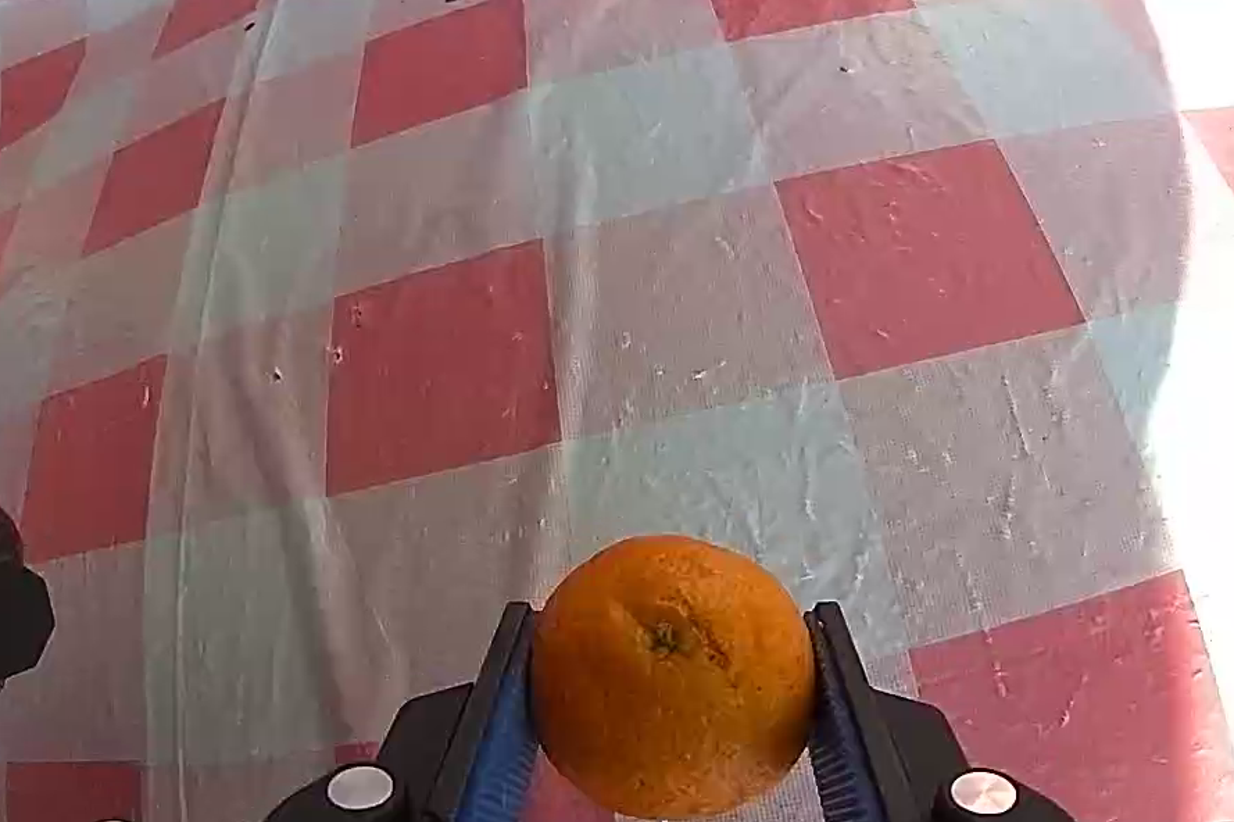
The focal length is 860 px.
Q: Judging by the photo, is the checked cloth at (945, 247) more to the left or more to the right than the orange at (671, 679)? Format: JSON
A: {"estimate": "right"}
Q: The checked cloth at (945, 247) is staying where it is; to get the orange at (671, 679) there, must it go farther from the camera or closer to it? Format: JSON
A: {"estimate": "farther"}
Q: To head to the checked cloth at (945, 247), should the orange at (671, 679) move down or up in the image? Format: JSON
A: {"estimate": "up"}
Q: Is the orange at (671, 679) more than 0.06m wide? Format: JSON
A: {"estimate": false}
